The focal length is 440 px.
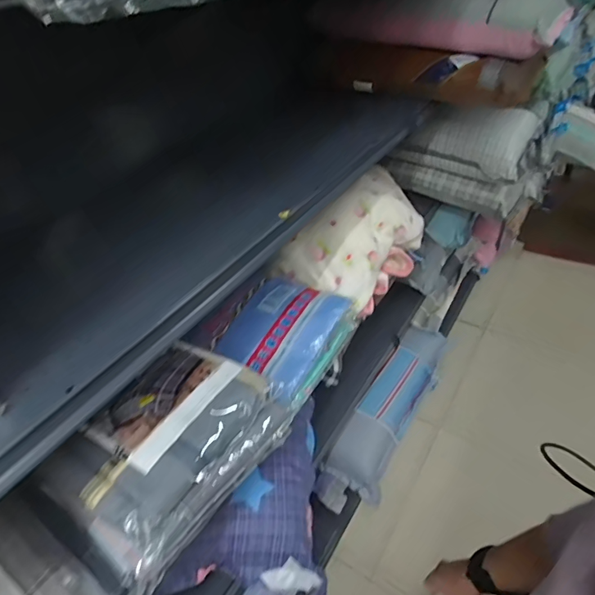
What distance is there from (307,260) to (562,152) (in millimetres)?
1436

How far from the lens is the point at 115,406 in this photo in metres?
0.64

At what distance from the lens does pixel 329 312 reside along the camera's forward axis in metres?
0.88

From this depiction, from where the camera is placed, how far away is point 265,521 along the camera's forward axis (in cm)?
83.4

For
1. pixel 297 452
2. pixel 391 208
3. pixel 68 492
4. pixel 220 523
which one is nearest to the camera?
pixel 68 492

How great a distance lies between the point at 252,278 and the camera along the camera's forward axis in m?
0.95

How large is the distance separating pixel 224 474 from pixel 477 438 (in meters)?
1.35

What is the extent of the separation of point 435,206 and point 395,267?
31.5cm

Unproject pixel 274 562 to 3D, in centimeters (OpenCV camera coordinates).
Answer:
(-4.3, 49.8, 82.6)

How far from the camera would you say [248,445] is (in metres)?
0.65

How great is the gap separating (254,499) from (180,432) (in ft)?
1.11

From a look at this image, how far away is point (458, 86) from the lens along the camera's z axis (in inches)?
33.94

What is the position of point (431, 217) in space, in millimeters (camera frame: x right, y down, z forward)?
(394, -234, 1294)

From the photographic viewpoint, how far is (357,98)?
1018 mm

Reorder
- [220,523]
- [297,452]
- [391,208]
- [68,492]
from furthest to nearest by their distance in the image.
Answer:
[391,208]
[297,452]
[220,523]
[68,492]

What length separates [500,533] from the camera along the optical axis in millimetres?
1744

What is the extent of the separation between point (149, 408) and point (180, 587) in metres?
0.41

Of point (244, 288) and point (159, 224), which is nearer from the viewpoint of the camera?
point (244, 288)

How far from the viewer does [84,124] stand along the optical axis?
102.8 cm

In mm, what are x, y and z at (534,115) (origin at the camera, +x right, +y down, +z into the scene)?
(681, -524, 1262)

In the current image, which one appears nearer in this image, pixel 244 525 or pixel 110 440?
pixel 110 440

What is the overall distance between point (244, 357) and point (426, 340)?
905 mm

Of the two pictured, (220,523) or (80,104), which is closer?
(220,523)
